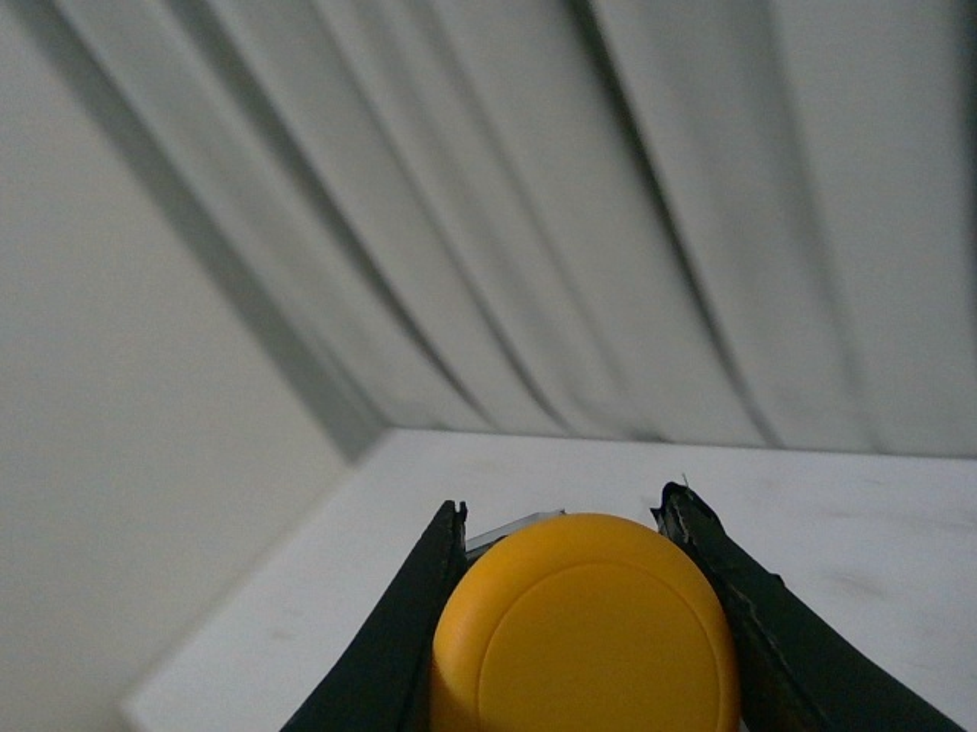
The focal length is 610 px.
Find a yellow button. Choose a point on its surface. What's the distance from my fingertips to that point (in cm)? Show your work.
Where the fingertips would meet: pixel (537, 510), depth: about 10.0 cm
Yellow button: pixel (585, 626), depth: about 7.0 cm
Ahead = object depth - fingertip depth = 7.0 - 10.0 = -3.0 cm
Right of the fingertips: about 0.3 cm
Down from the fingertips: about 0.7 cm
Total distance = sqrt(ahead^2 + right^2 + down^2) = sqrt((-3.0)^2 + 0.3^2 + 0.7^2) = 3.1 cm
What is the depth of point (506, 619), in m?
0.069
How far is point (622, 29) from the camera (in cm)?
33.8
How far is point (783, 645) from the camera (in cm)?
6.8
